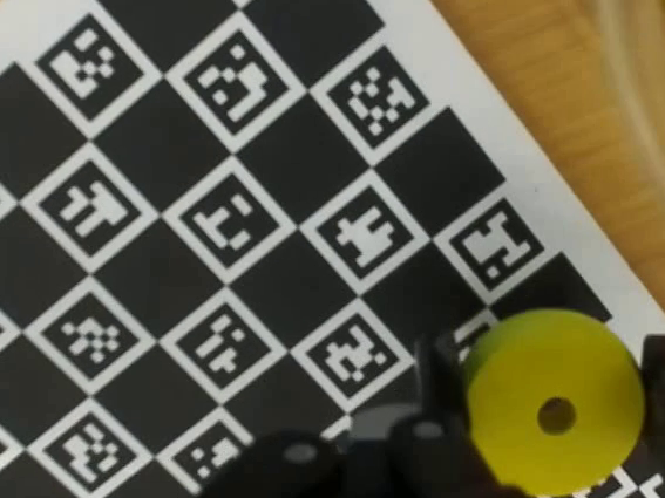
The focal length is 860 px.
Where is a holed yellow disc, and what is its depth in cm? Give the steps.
Pixel: (552, 374)
Endpoints: (544, 310), (567, 493)
Apparent size = √((567 − 544)² + (493 − 310)²) = 184 px
True size ≈ 3.6 cm
Distance from the camera = focal length × true size / apparent size = 860 × 3.6 / 184 = 16.8 cm
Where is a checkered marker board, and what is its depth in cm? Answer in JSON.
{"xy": [203, 183], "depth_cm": 17.5}
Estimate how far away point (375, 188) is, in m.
0.178
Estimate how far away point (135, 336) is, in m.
0.185
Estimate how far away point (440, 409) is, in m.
0.133
